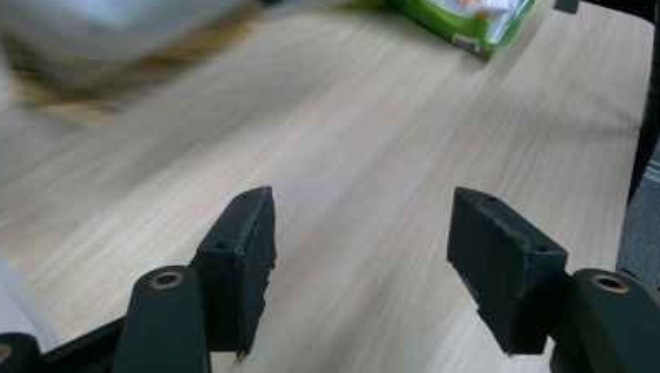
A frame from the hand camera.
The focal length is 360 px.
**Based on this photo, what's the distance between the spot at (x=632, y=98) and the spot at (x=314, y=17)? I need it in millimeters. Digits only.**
261

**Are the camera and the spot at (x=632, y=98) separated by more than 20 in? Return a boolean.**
false

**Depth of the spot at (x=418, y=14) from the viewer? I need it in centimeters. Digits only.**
30.5

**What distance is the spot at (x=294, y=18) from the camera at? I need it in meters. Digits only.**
0.317

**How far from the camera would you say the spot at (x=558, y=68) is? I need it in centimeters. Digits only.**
28.8

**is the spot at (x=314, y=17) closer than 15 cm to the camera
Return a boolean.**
false

